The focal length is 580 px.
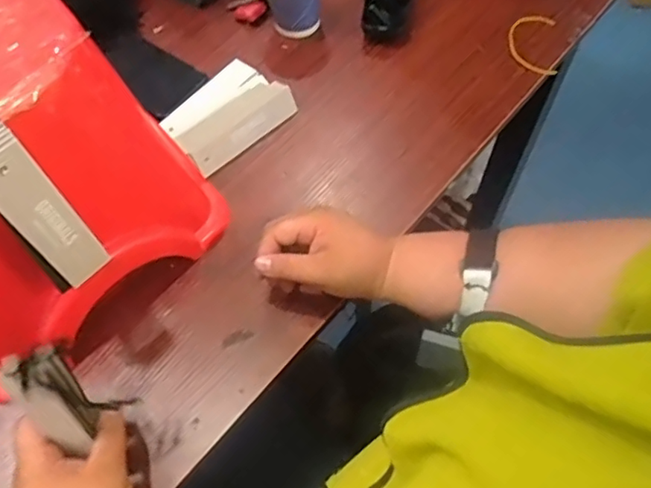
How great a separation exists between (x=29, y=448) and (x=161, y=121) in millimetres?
358

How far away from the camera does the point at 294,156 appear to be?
0.624 metres

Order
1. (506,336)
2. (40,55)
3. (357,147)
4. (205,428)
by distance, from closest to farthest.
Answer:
(506,336), (40,55), (205,428), (357,147)

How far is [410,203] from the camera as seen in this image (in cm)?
61.1

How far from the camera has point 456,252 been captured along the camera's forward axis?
1.531 ft

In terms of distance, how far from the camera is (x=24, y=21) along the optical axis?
0.392m

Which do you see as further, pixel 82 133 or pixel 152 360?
pixel 152 360

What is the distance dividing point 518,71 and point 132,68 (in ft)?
1.412

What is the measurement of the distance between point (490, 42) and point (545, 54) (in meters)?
0.064

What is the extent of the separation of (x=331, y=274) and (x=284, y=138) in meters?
0.210

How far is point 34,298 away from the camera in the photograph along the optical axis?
44.7 cm

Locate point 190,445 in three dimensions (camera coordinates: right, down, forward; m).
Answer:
(-0.108, 0.161, 0.468)

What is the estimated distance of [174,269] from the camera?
21.39 inches

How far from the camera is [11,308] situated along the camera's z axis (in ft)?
1.450

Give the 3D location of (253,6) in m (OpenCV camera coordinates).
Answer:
(-0.085, -0.281, 0.697)

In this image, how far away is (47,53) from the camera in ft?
1.230

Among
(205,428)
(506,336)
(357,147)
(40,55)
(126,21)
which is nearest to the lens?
(506,336)

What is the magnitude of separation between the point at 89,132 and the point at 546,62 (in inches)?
19.73

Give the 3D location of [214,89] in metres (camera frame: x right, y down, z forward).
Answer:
(-0.122, -0.171, 0.652)

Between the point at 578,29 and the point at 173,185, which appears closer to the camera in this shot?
the point at 173,185

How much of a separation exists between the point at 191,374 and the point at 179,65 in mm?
358

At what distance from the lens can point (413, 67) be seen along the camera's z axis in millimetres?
658
